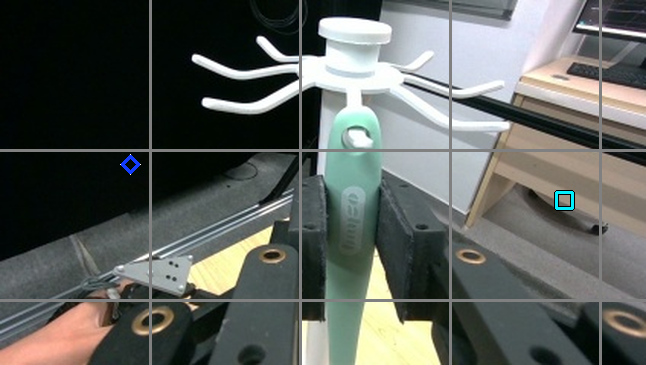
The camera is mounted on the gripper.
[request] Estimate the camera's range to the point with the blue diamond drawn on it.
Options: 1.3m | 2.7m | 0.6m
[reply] 1.3m
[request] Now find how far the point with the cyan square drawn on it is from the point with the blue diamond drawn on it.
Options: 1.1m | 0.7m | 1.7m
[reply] 1.7m
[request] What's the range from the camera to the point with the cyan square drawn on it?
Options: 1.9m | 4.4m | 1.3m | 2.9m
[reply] 1.3m
